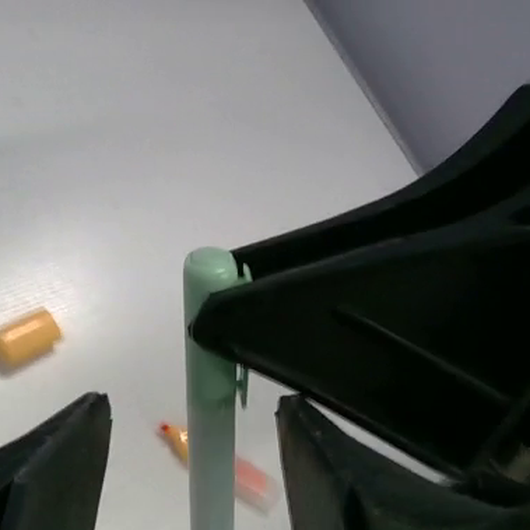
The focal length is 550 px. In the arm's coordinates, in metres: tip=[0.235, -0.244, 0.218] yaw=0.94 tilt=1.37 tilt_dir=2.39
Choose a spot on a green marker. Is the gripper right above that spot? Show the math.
Green marker: pixel (211, 269)
Spot straight below the gripper: (192, 403)
Offset right in the image ≈ -0.007 m (as if seen from straight overhead; perspective puts the point's pixel right of the landing spot)
Offset up in the image ≈ 0.025 m
Image right, in the arm's axes = (cos(yaw), sin(yaw)) = (cos(0.94), sin(0.94)) = (0.590, 0.808)
Image up, in the arm's axes = (-sin(yaw), cos(yaw)) = (-0.808, 0.590)
Move = offset right × image right + offset up × image up = -0.007 × (0.590, 0.808) + 0.025 × (-0.808, 0.590) = (-0.024, 0.009) m
New position = tip + move = (0.235, -0.244) + (-0.024, 0.009) = (0.211, -0.235) m
Distance to move = √((-0.024)² + 0.009²) = 0.026 m
Lined up (within 0.02 m)? 0.026 ≥ 0.02, so no
